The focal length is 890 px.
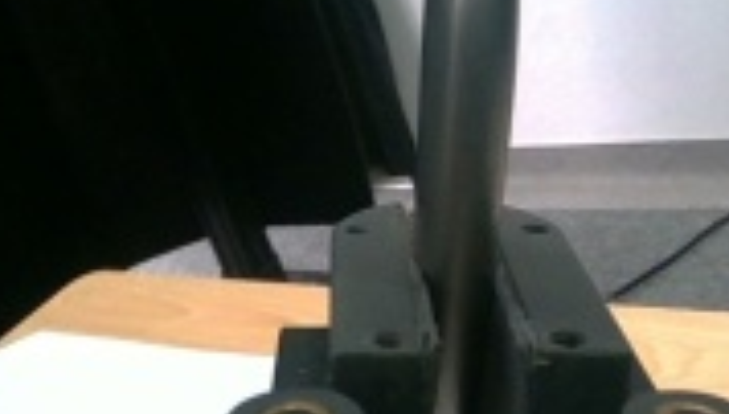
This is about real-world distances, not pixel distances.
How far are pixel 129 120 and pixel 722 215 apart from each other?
3.627 feet

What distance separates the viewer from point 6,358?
0.571 metres

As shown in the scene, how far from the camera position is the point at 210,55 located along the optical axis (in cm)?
155.1

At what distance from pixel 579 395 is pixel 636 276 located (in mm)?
1567

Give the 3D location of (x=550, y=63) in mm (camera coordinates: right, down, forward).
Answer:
(385, -296, 1850)

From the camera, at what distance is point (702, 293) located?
4.814 ft

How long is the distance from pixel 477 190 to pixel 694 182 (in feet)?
5.923

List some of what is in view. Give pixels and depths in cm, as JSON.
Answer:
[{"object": "knife", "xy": [468, 47], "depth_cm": 8.3}]

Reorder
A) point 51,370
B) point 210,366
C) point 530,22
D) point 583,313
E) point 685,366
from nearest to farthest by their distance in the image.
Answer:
1. point 583,313
2. point 685,366
3. point 210,366
4. point 51,370
5. point 530,22

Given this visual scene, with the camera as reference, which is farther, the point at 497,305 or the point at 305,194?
the point at 305,194

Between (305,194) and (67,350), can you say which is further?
(305,194)

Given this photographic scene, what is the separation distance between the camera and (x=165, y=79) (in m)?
1.575

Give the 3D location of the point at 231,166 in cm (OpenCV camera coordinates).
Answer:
(-24.8, -7.6, 166.8)

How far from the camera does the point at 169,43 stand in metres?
1.562

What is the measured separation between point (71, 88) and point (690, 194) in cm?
117.7

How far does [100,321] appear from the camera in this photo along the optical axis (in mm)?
623

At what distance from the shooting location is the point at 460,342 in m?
0.091

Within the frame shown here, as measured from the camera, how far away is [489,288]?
3.55 inches
